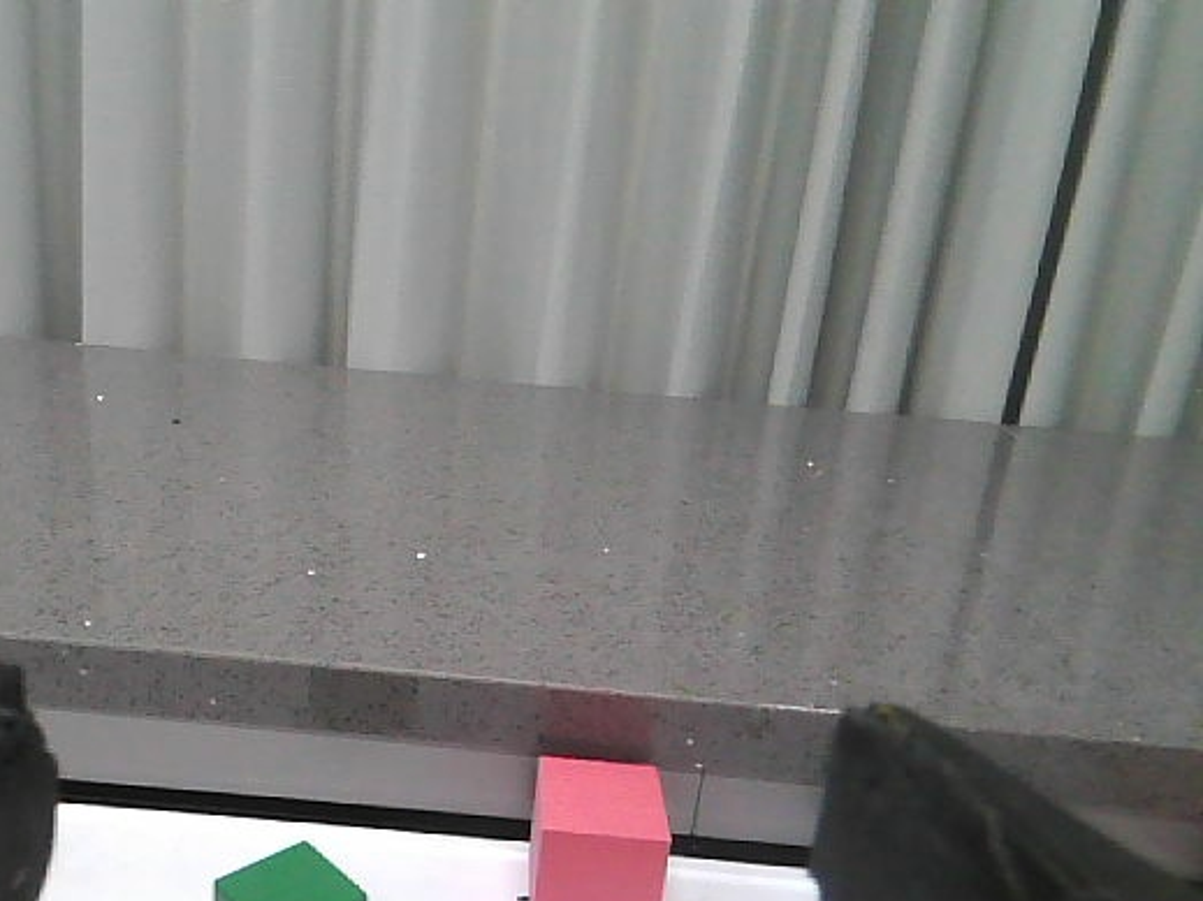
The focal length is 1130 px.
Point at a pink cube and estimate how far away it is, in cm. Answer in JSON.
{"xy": [603, 839], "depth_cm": 51.7}
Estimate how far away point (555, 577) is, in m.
0.699
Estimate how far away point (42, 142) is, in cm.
115.0
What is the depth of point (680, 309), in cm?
114.2
